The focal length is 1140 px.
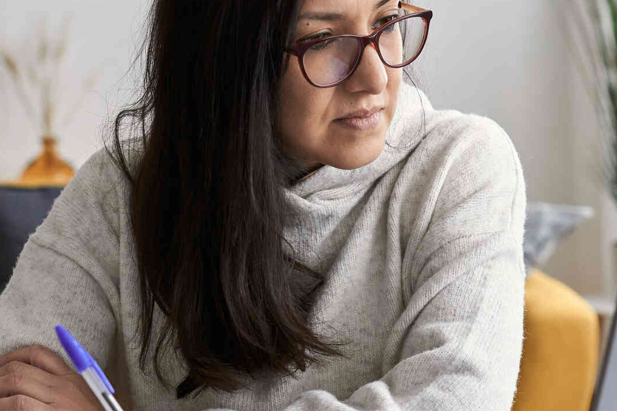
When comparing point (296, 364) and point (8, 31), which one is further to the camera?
point (8, 31)

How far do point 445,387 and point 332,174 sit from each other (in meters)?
0.31

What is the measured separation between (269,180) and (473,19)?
2.86m

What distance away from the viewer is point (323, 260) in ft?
3.93

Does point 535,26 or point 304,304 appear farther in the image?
point 535,26

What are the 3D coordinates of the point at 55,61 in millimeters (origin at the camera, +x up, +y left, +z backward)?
(456, 801, -3644)

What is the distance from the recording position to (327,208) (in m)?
1.18

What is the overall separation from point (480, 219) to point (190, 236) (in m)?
0.28

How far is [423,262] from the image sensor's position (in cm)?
112

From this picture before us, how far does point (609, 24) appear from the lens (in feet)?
11.8

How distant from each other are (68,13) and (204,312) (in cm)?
271

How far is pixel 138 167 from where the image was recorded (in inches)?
47.6

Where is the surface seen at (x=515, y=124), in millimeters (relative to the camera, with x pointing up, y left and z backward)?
(278, -713, -3919)

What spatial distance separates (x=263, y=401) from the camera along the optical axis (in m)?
1.12

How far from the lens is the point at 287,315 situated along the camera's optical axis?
3.64ft

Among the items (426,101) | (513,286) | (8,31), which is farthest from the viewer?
(8,31)

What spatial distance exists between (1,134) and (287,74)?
2.72 meters

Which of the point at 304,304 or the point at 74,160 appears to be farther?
the point at 74,160

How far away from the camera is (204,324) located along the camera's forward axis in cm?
112

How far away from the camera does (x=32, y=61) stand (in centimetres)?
363

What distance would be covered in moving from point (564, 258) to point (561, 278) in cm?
7

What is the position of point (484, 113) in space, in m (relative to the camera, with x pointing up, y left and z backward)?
(0.32, -0.61, -3.92)

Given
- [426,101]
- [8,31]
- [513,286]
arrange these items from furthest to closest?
[8,31] → [426,101] → [513,286]
